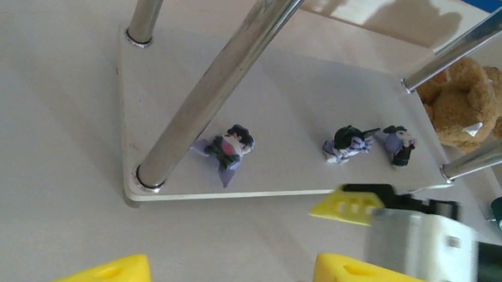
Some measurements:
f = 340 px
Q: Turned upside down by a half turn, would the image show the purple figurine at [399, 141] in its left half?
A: yes
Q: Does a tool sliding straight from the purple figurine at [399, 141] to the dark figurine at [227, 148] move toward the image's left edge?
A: yes
